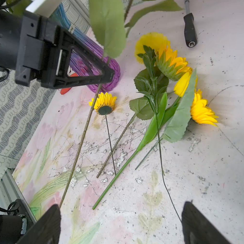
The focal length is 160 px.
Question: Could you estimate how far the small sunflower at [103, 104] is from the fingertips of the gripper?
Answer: Straight-line range from the fingertips to the small sunflower at [103, 104]: 0.313 meters.

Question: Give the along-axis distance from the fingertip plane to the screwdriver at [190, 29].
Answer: The forward offset of the screwdriver at [190, 29] from the gripper's fingertips along the gripper's axis is 0.327 meters.

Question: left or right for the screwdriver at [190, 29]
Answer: For alignment with the screwdriver at [190, 29], the direction of travel is right.

